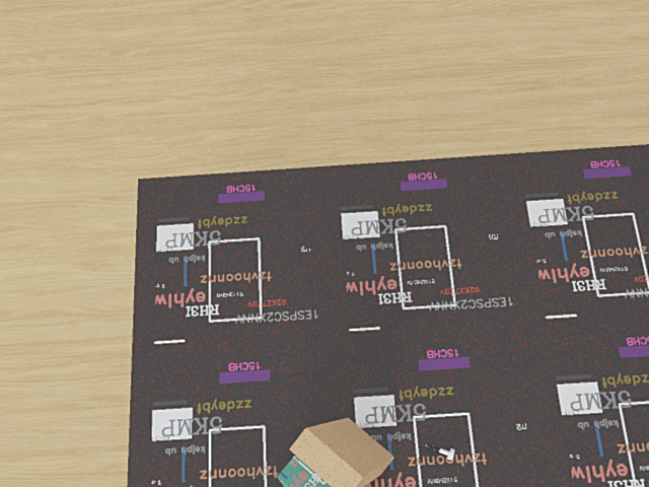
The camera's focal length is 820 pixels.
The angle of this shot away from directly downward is 23 deg.
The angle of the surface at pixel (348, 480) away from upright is 73 deg.
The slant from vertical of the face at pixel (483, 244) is 90 deg.
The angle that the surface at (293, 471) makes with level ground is 0 deg.
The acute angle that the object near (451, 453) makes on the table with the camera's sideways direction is 21 deg.
